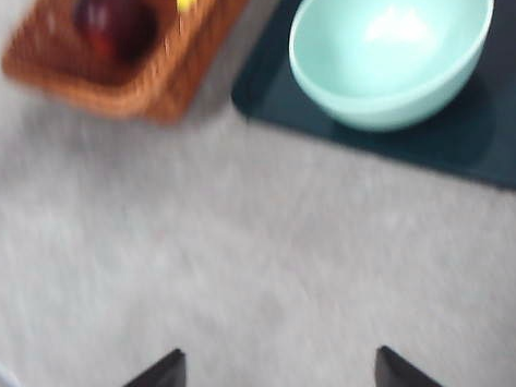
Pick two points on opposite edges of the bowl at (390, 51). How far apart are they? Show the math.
Real span ≈ 11.2 cm
Opposite edges: (289, 58), (479, 58)
Apparent span = 479 - 289 = 190 px
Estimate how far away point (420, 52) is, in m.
0.344
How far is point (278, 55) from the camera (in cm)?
39.9
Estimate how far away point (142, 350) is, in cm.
34.5
